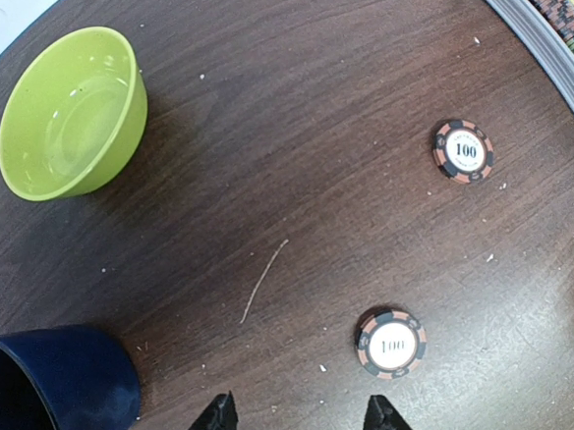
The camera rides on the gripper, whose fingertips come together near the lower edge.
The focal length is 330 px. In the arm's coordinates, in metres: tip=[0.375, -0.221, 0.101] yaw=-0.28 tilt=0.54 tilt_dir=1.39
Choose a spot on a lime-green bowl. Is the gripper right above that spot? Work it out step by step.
Lime-green bowl: pixel (73, 125)
Going straight down, the gripper lands at: (309, 350)
Gap right in the image ≈ -0.165 m
Gap up in the image ≈ 0.145 m
Image right, in the arm's axes = (cos(yaw), sin(yaw)) = (cos(-0.28), sin(-0.28)) = (0.961, -0.276)
Image up, in the arm's axes = (-sin(yaw), cos(yaw)) = (0.276, 0.961)
Move = gap right × image right + gap up × image up = -0.165 × (0.961, -0.276) + 0.145 × (0.276, 0.961) = (-0.119, 0.185) m
Goal = tip + move = (0.375, -0.221) + (-0.119, 0.185) = (0.256, -0.036) m
Length of the move = √((-0.119)² + 0.185²) = 0.220 m
Lined up (within 0.02 m)? 0.220 ≥ 0.02, so no
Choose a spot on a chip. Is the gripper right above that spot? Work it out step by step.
Chip: pixel (389, 336)
Going straight down, the gripper lands at: (309, 350)
Gap right in the image ≈ 0.046 m
Gap up in the image ≈ 0.008 m
Image right, in the arm's axes = (cos(yaw), sin(yaw)) = (cos(-0.28), sin(-0.28)) = (0.961, -0.276)
Image up, in the arm's axes = (-sin(yaw), cos(yaw)) = (0.276, 0.961)
Move = gap right × image right + gap up × image up = 0.046 × (0.961, -0.276) + 0.008 × (0.276, 0.961) = (0.046, -0.005) m
Goal = tip + move = (0.375, -0.221) + (0.046, -0.005) = (0.421, -0.226) m
Length of the move = √(0.046² + (-0.005)²) = 0.046 m
Lined up (within 0.02 m)? 0.046 ≥ 0.02, so no
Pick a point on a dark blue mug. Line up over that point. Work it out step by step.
Dark blue mug: pixel (57, 390)
Going straight down, the gripper lands at: (309, 350)
Gap right in the image ≈ -0.109 m
Gap up in the image ≈ -0.013 m
Image right, in the arm's axes = (cos(yaw), sin(yaw)) = (cos(-0.28), sin(-0.28)) = (0.961, -0.276)
Image up, in the arm's axes = (-sin(yaw), cos(yaw)) = (0.276, 0.961)
Move = gap right × image right + gap up × image up = -0.109 × (0.961, -0.276) + (-0.013) × (0.276, 0.961) = (-0.108, 0.018) m
Goal = tip + move = (0.375, -0.221) + (-0.108, 0.018) = (0.267, -0.203) m
Length of the move = √((-0.108)² + 0.018²) = 0.109 m
Lined up already (within 0.02 m)? 0.109 ≥ 0.02, so no
